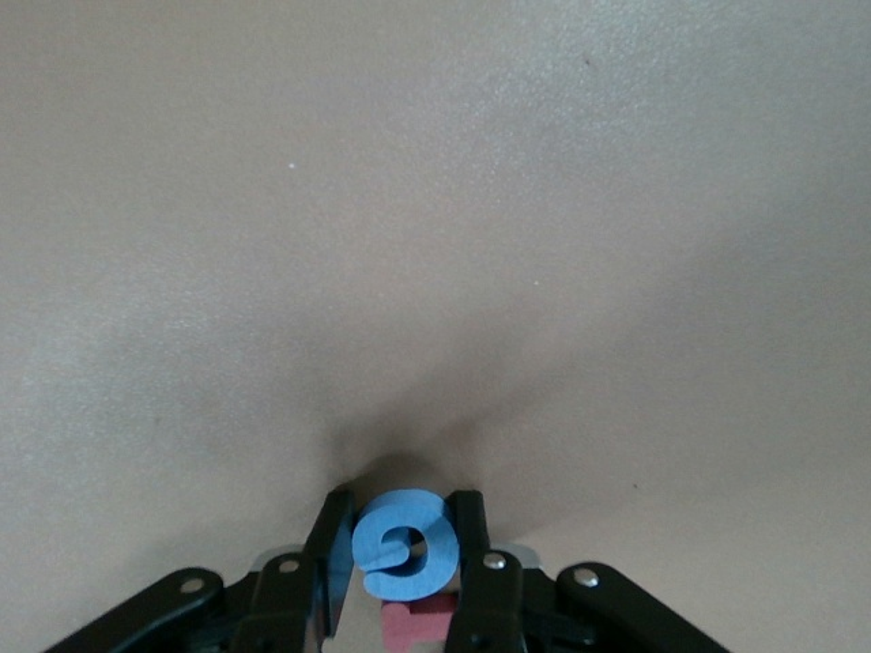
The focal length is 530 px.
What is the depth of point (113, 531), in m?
0.16
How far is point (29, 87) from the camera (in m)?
0.14
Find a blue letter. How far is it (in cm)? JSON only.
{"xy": [404, 544], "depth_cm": 14.7}
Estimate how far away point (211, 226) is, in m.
0.14
